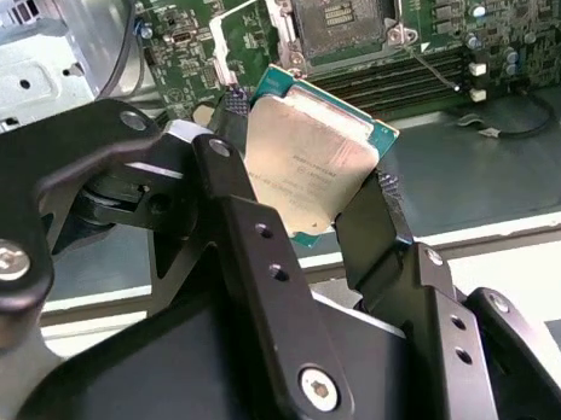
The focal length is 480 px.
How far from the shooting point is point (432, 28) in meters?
0.332

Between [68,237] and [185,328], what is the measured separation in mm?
41

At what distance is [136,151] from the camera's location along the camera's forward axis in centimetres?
9.7

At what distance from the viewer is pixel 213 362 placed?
0.068 metres

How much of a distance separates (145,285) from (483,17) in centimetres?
28.5

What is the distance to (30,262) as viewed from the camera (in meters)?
0.064

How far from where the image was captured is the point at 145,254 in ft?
1.056

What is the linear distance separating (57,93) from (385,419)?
269 millimetres

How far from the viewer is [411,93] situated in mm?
361

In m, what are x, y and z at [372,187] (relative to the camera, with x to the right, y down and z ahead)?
(0.028, -0.007, 0.145)

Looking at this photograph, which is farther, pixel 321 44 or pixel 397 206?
pixel 321 44

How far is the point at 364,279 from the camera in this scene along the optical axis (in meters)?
0.135

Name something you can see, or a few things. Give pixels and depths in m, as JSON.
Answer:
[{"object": "socket", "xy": [341, 11], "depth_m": 0.324}, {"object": "cpu", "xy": [307, 159], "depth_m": 0.140}]

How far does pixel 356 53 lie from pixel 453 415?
0.307 meters

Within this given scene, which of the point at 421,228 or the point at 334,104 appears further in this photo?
the point at 421,228

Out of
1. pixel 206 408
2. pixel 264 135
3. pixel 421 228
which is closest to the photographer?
pixel 206 408

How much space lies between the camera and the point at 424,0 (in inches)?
12.63

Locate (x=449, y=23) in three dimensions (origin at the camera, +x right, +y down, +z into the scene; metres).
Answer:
(0.115, -0.128, 0.325)
